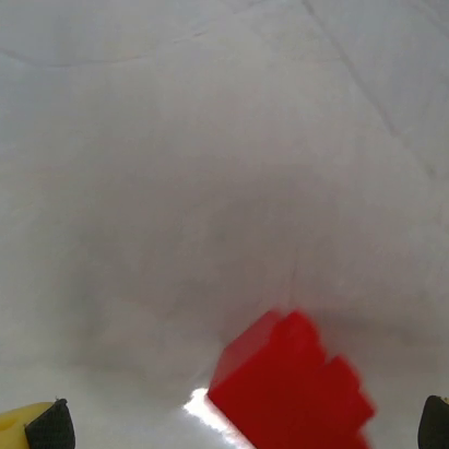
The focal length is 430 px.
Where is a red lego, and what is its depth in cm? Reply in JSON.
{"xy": [298, 404], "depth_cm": 8.8}
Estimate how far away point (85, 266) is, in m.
0.119
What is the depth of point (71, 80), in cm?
11.3
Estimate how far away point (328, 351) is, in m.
0.116
